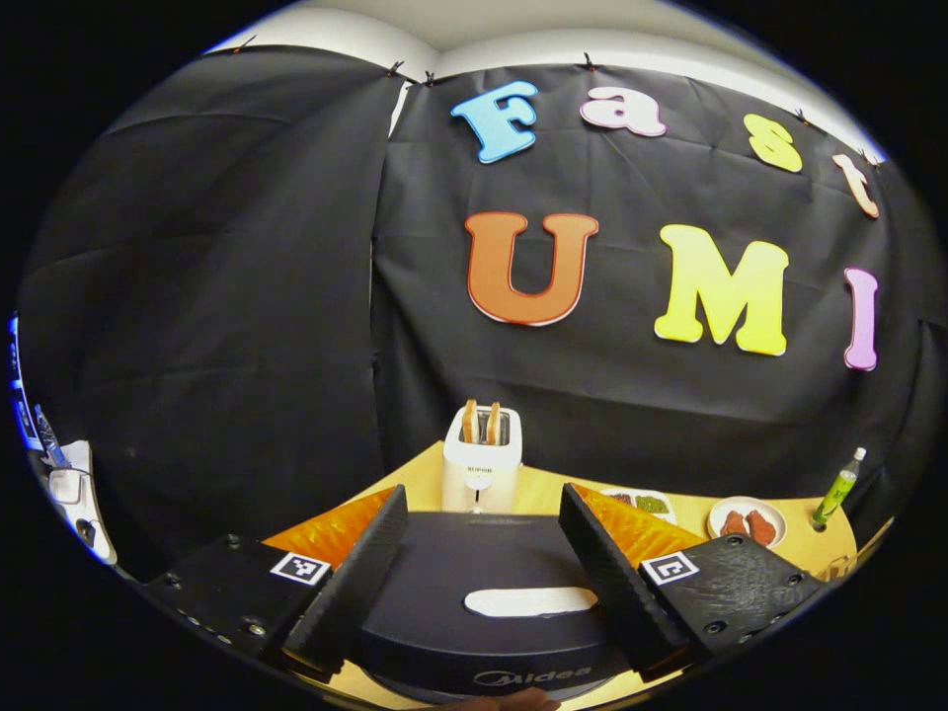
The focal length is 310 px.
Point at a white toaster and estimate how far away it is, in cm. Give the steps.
Pixel: (481, 464)
Edges: (443, 459), (521, 460)
Span in the image = √((521 − 443)² + (460 − 459)²) = 78 px
True span ≈ 10.7 cm
Distance = focal length × true span / span in the image = 310 × 10.7 / 78 = 42.5 cm
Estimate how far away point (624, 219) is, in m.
0.579
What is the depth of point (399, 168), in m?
0.673
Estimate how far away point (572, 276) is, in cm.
62.8
